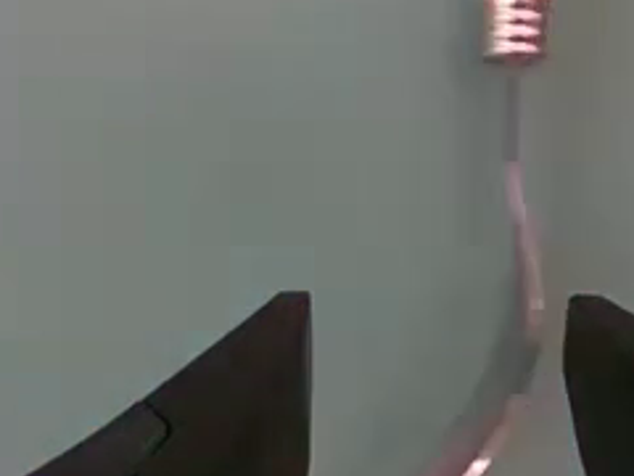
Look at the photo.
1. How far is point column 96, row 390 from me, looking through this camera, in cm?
Approx. 12.5 cm
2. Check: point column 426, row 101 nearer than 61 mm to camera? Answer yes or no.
No
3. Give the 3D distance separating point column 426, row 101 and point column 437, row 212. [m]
Approx. 0.017 m
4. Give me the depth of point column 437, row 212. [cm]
Approx. 12.9 cm
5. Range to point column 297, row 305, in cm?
Approx. 10.4 cm
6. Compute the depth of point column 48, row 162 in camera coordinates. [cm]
Approx. 12.0 cm
